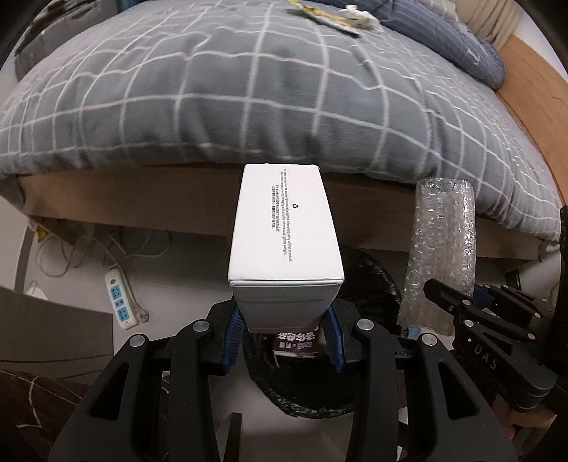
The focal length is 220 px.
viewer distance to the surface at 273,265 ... 7.3 cm
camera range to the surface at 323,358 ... 41.5 cm
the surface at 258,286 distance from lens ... 7.0 cm
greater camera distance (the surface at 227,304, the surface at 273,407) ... the surface at 273,407
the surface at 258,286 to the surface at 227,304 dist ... 3.2 cm
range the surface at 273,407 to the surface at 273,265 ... 58.1 cm
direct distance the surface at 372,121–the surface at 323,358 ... 45.3 cm
